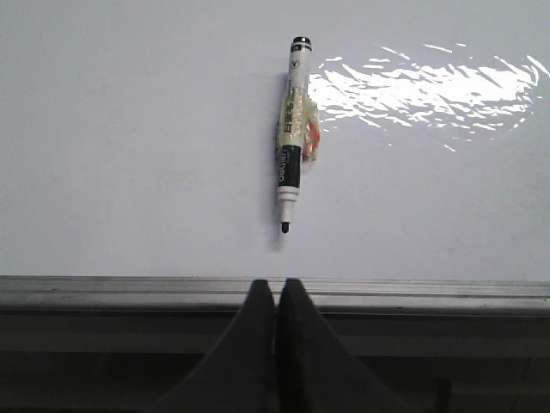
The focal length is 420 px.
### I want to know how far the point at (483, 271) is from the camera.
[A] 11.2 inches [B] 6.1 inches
[A] 11.2 inches

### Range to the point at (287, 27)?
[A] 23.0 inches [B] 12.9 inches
[B] 12.9 inches

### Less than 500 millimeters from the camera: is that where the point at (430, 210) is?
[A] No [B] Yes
[B] Yes

